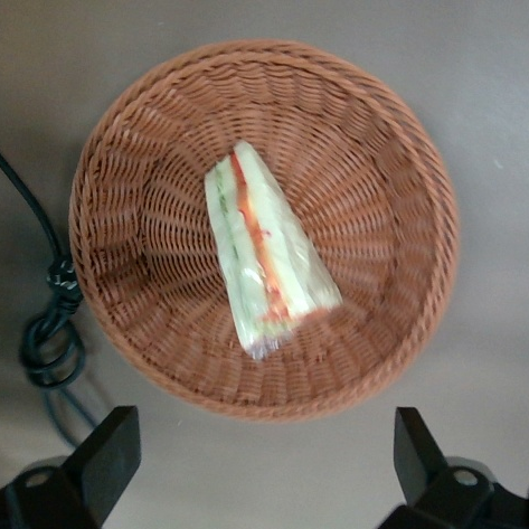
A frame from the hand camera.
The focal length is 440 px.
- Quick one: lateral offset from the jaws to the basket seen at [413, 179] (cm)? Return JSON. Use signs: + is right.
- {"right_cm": 9.3}
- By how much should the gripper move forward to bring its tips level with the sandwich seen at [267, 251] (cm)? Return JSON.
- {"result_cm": 12.5}
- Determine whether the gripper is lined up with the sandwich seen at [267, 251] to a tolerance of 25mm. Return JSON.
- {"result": false}
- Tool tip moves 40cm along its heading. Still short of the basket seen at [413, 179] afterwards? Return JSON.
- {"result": false}
